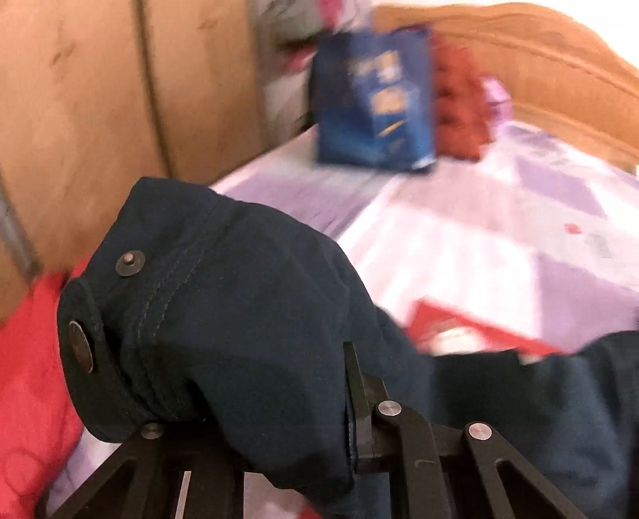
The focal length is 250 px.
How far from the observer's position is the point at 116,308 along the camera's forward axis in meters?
0.066

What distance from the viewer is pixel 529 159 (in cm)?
59.3

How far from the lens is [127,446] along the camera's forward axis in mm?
50

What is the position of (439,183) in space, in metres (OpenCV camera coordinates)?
(0.239, -0.168, 0.473)

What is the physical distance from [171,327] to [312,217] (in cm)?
34.0

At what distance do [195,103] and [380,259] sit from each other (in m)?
1.228

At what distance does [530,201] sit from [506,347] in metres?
0.396

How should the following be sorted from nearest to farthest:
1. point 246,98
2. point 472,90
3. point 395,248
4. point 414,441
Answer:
point 414,441 → point 395,248 → point 472,90 → point 246,98

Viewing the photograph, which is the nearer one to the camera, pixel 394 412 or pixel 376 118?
pixel 394 412

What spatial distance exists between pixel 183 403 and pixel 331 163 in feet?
1.774

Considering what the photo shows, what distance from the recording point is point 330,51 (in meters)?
0.411

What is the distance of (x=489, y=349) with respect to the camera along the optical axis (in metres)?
0.228

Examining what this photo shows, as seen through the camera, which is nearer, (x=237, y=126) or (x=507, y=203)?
(x=507, y=203)

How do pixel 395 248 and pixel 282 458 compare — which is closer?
pixel 282 458

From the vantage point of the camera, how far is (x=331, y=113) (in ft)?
1.567

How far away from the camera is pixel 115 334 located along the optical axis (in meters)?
0.062

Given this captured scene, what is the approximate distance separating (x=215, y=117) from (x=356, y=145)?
1.029m

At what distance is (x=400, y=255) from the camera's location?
0.332 meters

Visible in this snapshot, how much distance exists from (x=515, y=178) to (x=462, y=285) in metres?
0.434

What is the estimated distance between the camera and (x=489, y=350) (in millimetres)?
228

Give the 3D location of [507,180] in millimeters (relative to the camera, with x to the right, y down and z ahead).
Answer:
(438, -205, 492)

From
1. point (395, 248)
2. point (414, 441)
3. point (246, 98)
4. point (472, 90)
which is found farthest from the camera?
point (246, 98)

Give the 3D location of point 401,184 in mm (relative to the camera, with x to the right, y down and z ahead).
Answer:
(154, -155, 465)
